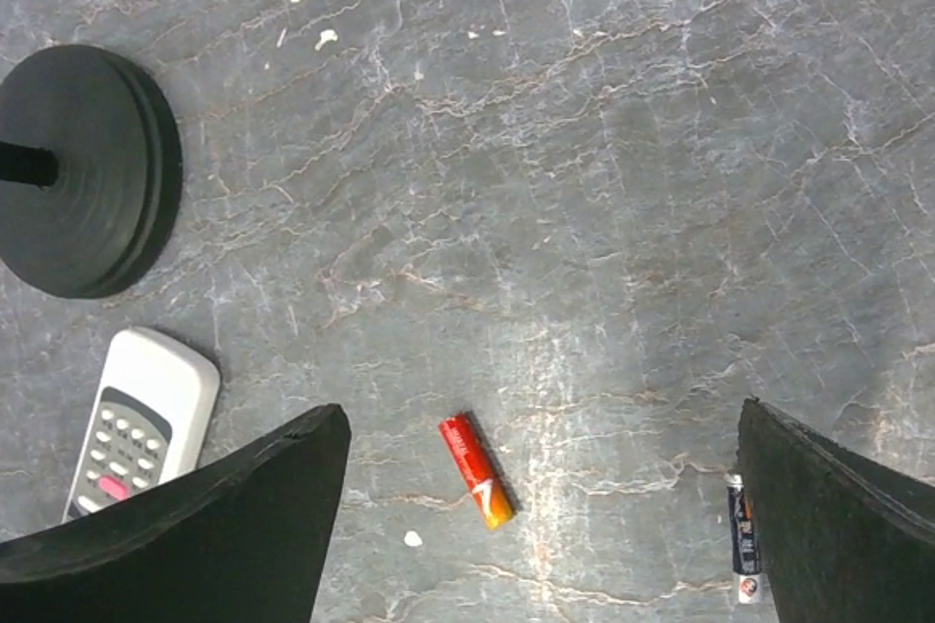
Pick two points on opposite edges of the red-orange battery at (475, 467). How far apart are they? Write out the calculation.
Physical size ≈ 4.2 cm
Edge pixels: (451, 417), (503, 523)
Size in the image = sqrt((503 - 451)^2 + (523 - 417)^2) = 118 px
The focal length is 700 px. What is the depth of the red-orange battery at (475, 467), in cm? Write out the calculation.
Distance from the camera = focal length * physical size / size in the image = 700 * 4.2 / 118 = 24.9 cm
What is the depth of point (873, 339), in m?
0.214
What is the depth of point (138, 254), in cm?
30.2
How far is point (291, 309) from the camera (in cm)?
28.8
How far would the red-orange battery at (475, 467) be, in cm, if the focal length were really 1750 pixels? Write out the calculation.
Distance from the camera = focal length * physical size / size in the image = 1750 * 4.2 / 118 = 62.3 cm
